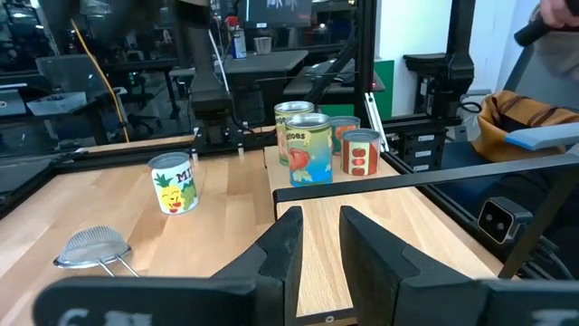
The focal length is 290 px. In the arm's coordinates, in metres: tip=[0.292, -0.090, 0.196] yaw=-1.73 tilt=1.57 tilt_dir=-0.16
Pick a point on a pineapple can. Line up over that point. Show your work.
Pineapple can: at (172, 172)
Where the gripper would land: below the image
Gap right in the image ≈ -0.201 m
Gap up in the image ≈ 0.325 m
Image right, in the arm's axes = (cos(yaw), sin(yaw)) = (cos(-1.73), sin(-1.73)) = (-0.159, -0.987)
Image up, in the arm's axes = (-sin(yaw), cos(yaw)) = (0.987, -0.159)
Move = gap right × image right + gap up × image up = -0.201 × (-0.159, -0.987) + 0.325 × (0.987, -0.159) = (0.353, 0.147) m
New position = tip + move = (0.292, -0.090) + (0.353, 0.147) = (0.645, 0.057) m
Length of the move = √(0.353² + 0.147²) = 0.382 m
Lined up before the move (within 0.02 m)? 0.382 ≥ 0.02, so no
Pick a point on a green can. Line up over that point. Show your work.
Green can: at (308, 130)
Where the gripper would land: below the image
Gap right in the image ≈ 0.010 m
Gap up in the image ≈ 0.297 m
Image right, in the arm's axes = (cos(yaw), sin(yaw)) = (cos(-1.73), sin(-1.73)) = (-0.159, -0.987)
Image up, in the arm's axes = (-sin(yaw), cos(yaw)) = (0.987, -0.159)
Move = gap right × image right + gap up × image up = 0.010 × (-0.159, -0.987) + 0.297 × (0.987, -0.159) = (0.292, -0.057) m
New position = tip + move = (0.292, -0.090) + (0.292, -0.057) = (0.584, -0.147) m
Length of the move = √(0.292² + (-0.057)²) = 0.298 m
Lined up before the move (within 0.02 m)? 0.298 ≥ 0.02, so no
